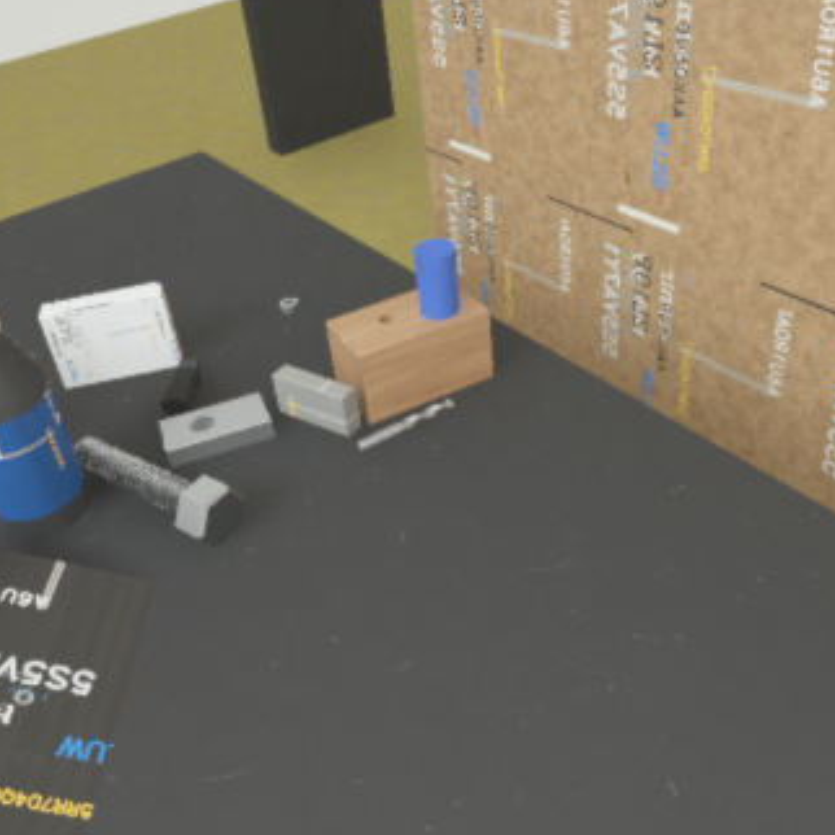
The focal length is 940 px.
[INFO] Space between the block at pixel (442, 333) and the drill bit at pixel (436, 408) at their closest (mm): 10
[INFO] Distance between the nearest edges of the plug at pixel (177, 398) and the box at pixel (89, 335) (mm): 13
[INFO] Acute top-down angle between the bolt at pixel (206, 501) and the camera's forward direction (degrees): 52
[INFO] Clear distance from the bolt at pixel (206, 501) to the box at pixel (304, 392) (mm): 83
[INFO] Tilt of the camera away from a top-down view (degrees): 53
